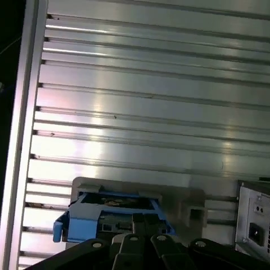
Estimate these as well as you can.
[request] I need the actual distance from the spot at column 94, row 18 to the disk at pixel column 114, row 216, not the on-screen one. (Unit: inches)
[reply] Around 12.8 inches.
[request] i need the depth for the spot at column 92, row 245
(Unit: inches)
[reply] Approximately 4.1 inches.
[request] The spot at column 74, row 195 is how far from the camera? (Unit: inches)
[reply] Somewhere near 14.0 inches.
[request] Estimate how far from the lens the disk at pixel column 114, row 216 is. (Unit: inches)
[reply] It's about 9.2 inches away.
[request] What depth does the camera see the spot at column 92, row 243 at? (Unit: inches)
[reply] The camera is 4.2 inches from the spot at column 92, row 243.
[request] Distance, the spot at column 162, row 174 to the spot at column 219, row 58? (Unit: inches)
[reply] The distance is about 8.7 inches.
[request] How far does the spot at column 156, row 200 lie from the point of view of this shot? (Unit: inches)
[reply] 12.9 inches.
